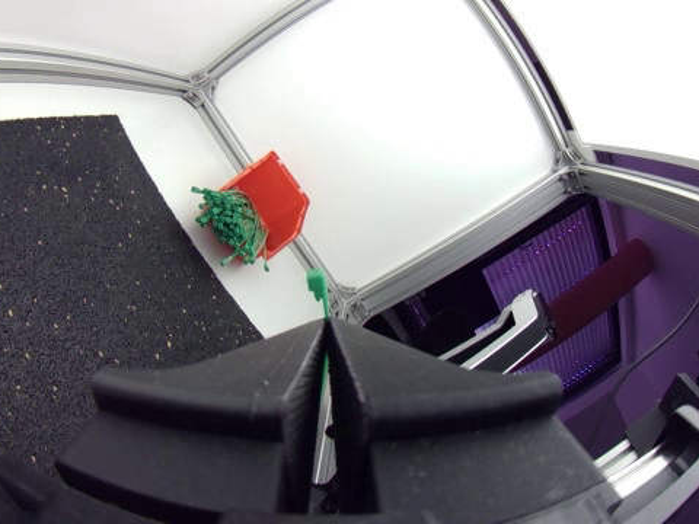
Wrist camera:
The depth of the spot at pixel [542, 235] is 2507 millimetres.
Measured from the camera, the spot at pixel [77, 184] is 282 millimetres away.
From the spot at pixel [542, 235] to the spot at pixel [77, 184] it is 2988 millimetres.
